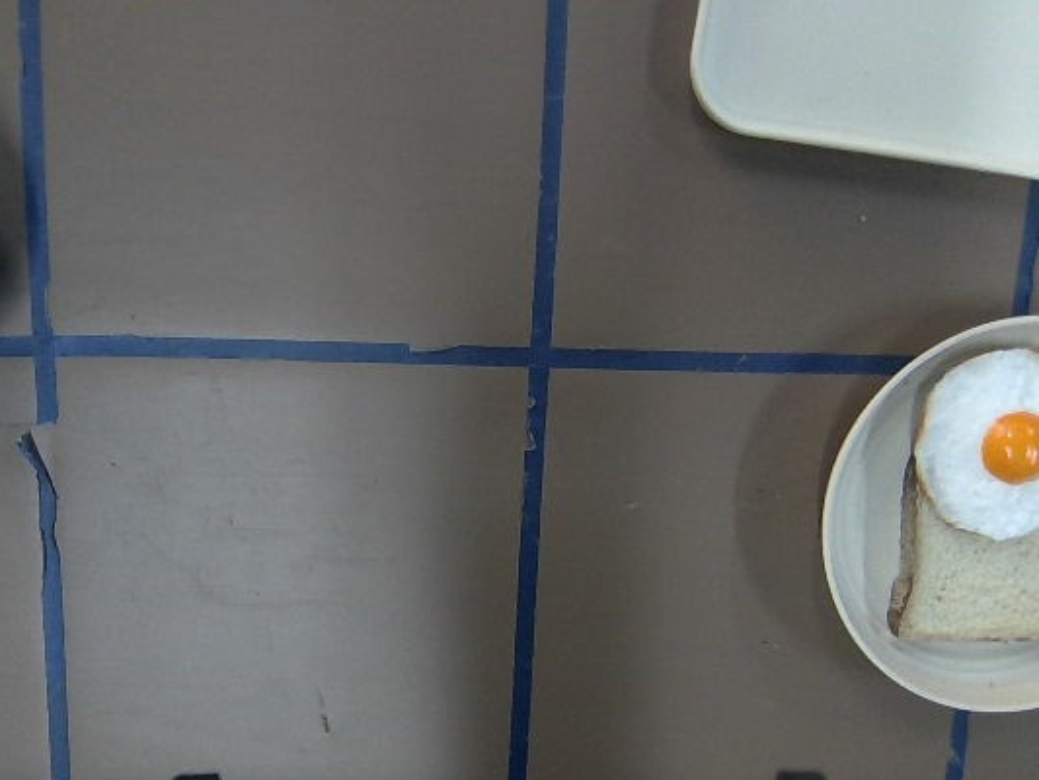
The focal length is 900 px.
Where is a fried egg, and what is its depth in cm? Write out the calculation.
Position in the image: (975, 449)
Opposite edges: (976, 357), (976, 533)
Apparent size = 533 − 357 = 176 px
Physical size ≈ 8.5 cm
Distance = focal length × physical size / apparent size = 900 × 8.5 / 176 = 43.5 cm
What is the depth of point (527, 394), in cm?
44.8
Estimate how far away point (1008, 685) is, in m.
0.468
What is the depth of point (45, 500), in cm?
44.8
